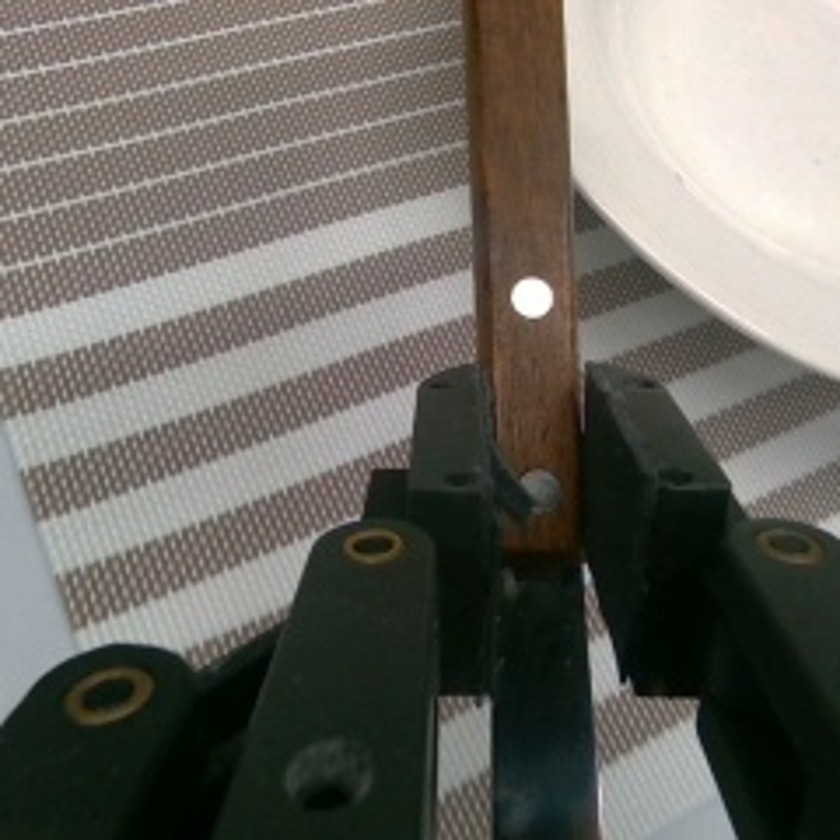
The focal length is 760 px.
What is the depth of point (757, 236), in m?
0.20
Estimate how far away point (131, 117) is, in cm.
18.4
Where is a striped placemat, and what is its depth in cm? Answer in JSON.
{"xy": [194, 155], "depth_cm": 18.3}
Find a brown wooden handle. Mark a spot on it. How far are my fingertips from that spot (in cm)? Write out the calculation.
Where the fingertips would meet: pixel (526, 433), depth ≈ 11.2 cm
Brown wooden handle: pixel (516, 36), depth ≈ 10.7 cm
Forward = object depth − fingertip depth = 10.7 − 11.2 = -0.5 cm
Right of the fingertips ≈ -0.2 cm
Down from the fingertips ≈ -5.6 cm
Straight-line distance = √(forward² + right² + down²) = √((-0.5)² + (-0.2)² + (-5.6)²) = 5.6 cm
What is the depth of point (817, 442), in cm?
18.8
